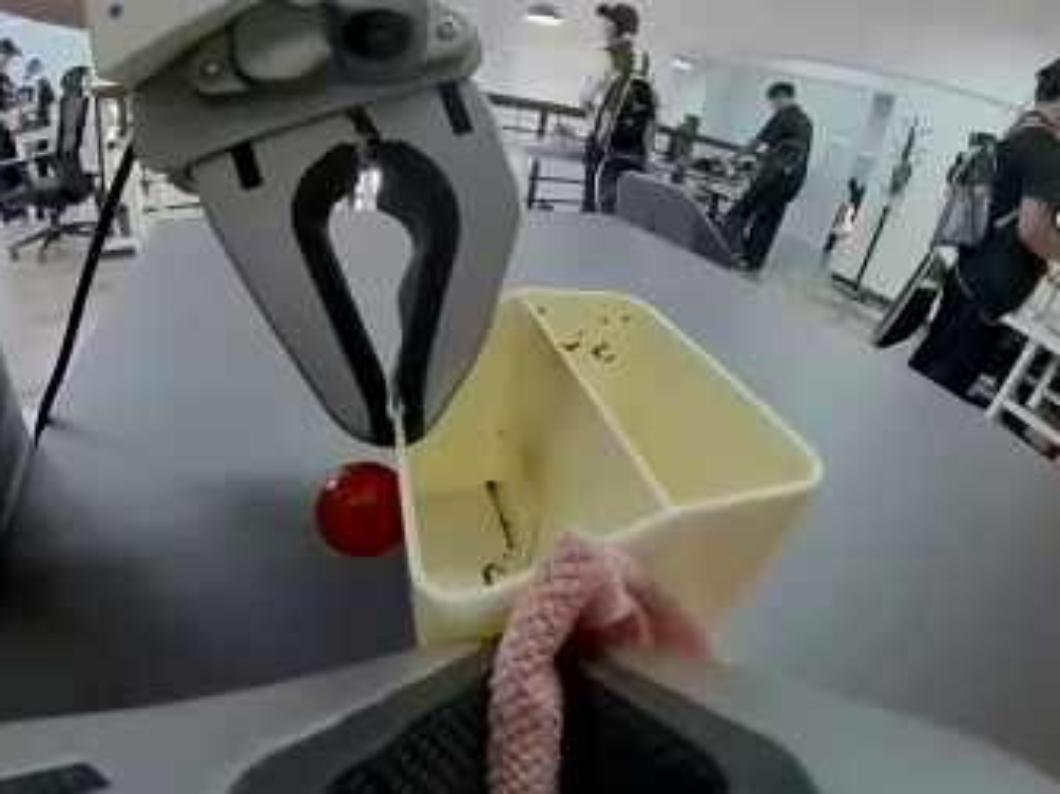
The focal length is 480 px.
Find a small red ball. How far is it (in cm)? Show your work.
Position in the image: (362, 498)
Edge pixels: (359, 463), (359, 555)
Size in the image = 555 - 463 = 92 px
Actual size ≈ 2.8 cm
Depth = focal length · actual size / size in the image = 480 · 2.8 / 92 = 14.6 cm
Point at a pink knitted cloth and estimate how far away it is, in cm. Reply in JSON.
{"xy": [586, 599], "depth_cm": 9.0}
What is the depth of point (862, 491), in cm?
28.5
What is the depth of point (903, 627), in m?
0.19
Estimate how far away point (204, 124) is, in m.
0.11
